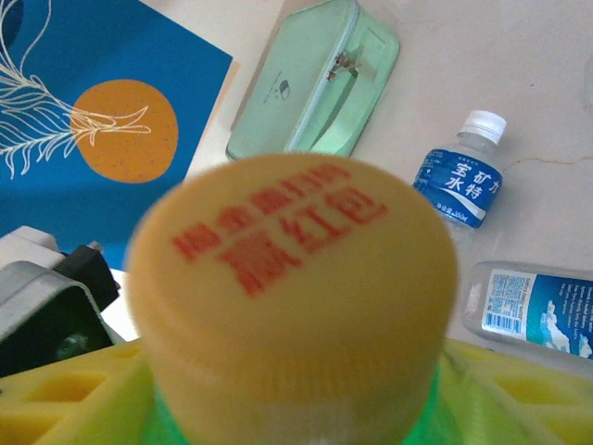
### Give the 3D distance separating the spot at (505, 324) and the spot at (128, 42). A rough figure will do.
23 in

### Where along the depth axis is the spot at (505, 324), counting from the camera? A rough figure will do.
9 in

### Distance of the spot at (538, 197) from the lens? A rough figure will do.
11 in

### With the spot at (587, 214) as zero, what's the depth of the spot at (128, 42)? A rough figure will do.
11 in

### How far does the spot at (538, 197) sit from the spot at (132, 58)? A rough figure will do.
22 in

### quick check: the spot at (263, 126) or the spot at (410, 103) closer to cam?
the spot at (410, 103)

### Camera-to-spot at (132, 58) range? A rough figure will do.
22 in

